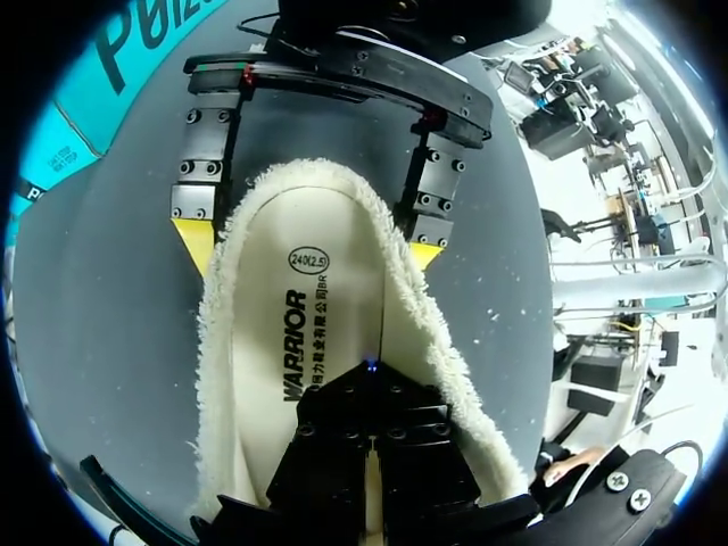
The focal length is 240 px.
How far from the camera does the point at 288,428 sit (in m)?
0.087

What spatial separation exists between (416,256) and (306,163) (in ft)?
0.203

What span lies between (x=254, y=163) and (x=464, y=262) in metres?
0.151

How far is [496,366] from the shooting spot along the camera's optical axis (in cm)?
16.4

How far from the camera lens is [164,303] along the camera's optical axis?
0.092 meters

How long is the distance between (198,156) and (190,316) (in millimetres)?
80

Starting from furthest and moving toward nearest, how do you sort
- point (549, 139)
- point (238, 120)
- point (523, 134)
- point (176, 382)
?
point (523, 134) → point (549, 139) → point (176, 382) → point (238, 120)

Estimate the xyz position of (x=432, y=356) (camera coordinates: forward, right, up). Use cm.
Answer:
(8.1, 2.2, -2.7)

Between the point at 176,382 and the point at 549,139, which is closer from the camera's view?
the point at 176,382

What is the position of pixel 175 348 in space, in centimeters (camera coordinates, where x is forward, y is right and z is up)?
(9.2, -10.3, -3.6)

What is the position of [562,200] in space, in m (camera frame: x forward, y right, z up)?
(1.656, 1.820, 0.752)

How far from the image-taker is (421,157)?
94 mm

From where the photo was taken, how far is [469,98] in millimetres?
72

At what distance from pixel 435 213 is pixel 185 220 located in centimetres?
10.3

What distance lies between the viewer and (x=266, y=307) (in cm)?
9.1

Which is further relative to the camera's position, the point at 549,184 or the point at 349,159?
the point at 549,184

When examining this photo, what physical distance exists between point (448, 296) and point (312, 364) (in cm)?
9.8

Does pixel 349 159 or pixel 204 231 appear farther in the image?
pixel 349 159

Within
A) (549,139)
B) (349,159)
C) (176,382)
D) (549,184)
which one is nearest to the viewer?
(176,382)

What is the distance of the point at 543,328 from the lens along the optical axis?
0.194 metres

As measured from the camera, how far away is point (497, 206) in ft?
0.600

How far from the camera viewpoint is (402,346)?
0.095 meters

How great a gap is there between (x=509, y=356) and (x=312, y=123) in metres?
0.231
